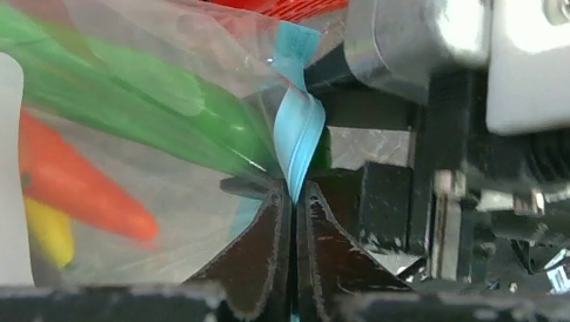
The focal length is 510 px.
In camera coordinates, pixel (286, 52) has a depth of 18.9 centimeters.
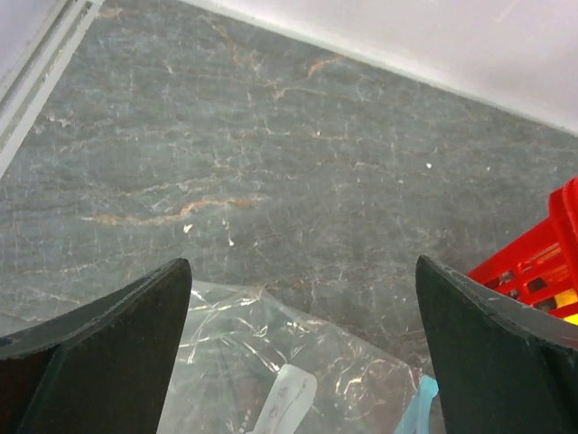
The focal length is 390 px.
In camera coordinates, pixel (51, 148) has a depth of 41.5 centimeters.
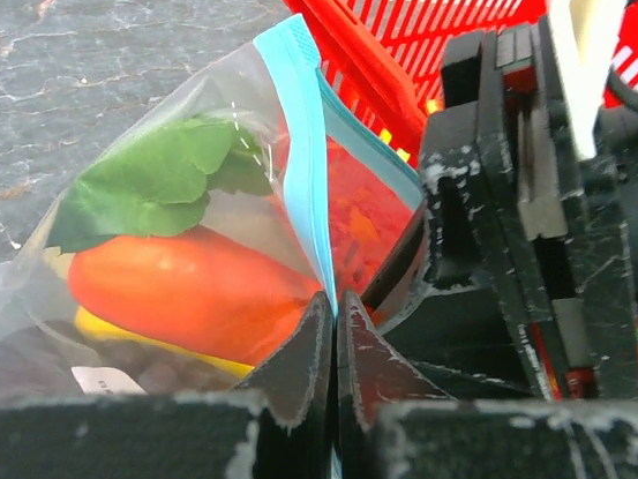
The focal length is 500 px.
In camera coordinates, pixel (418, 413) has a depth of 3.3 centimeters.
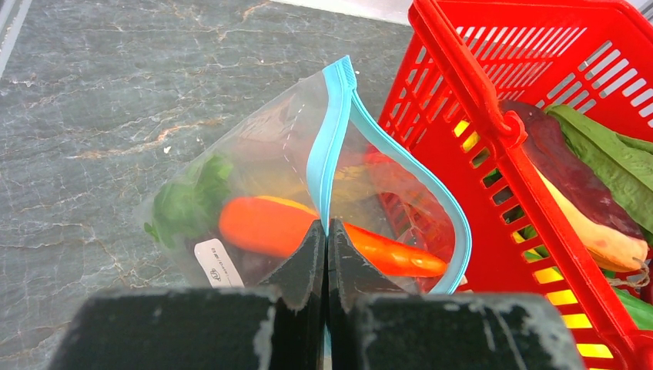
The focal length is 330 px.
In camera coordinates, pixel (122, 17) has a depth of 47.5 centimeters.
